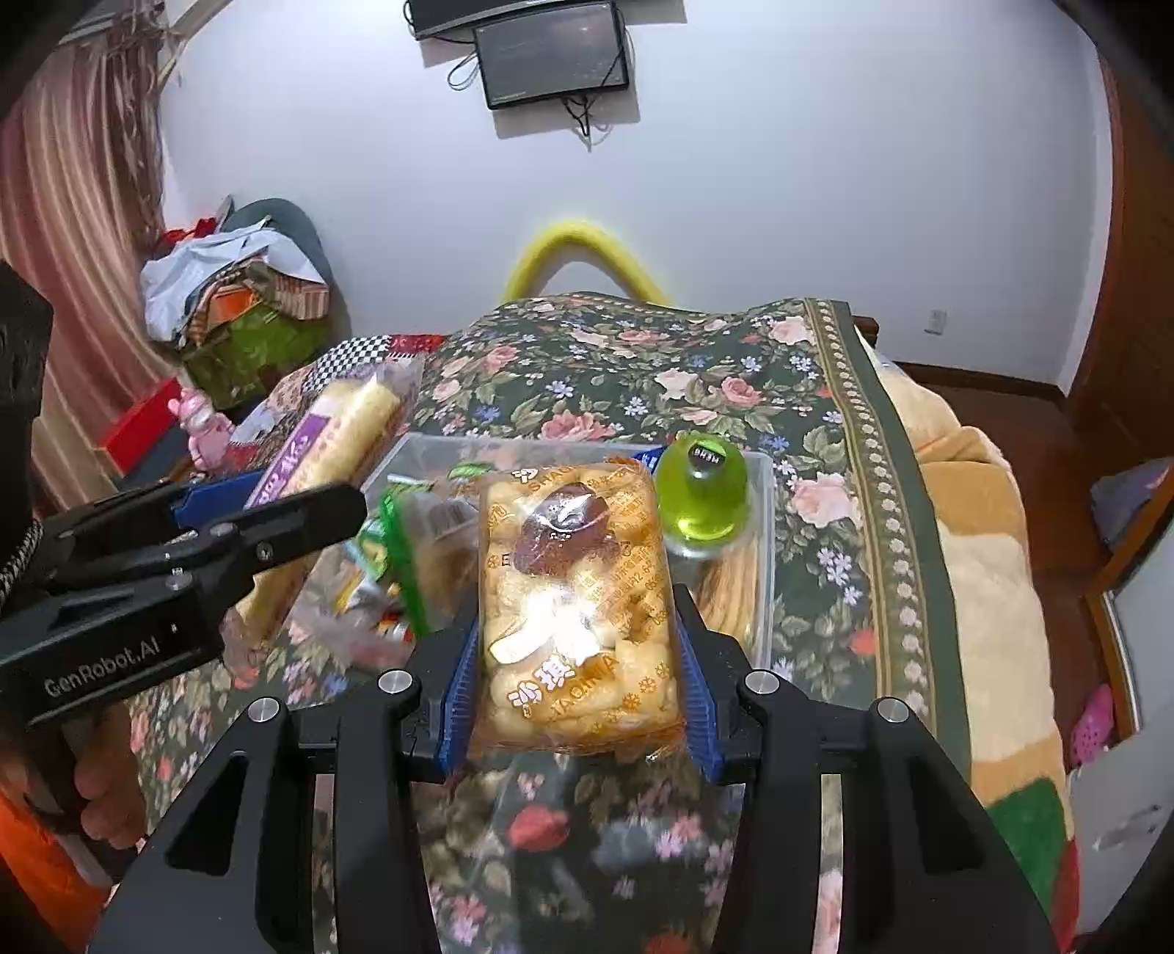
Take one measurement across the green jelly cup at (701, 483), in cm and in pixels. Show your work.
True size ≈ 5.9 cm
Edge pixels: (696, 431), (710, 557)
Size in the image = √((710 − 696)² + (557 − 431)²) = 127 px
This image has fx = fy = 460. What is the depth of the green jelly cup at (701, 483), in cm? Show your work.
Depth = focal length × true size ÷ size in the image = 460 × 5.9 ÷ 127 = 21.4 cm
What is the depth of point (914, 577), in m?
0.223
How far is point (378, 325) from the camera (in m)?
1.540
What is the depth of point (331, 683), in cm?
26.3
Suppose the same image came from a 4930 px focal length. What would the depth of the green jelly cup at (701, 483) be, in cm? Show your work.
Depth = focal length × true size ÷ size in the image = 4930 × 5.9 ÷ 127 = 229.0 cm
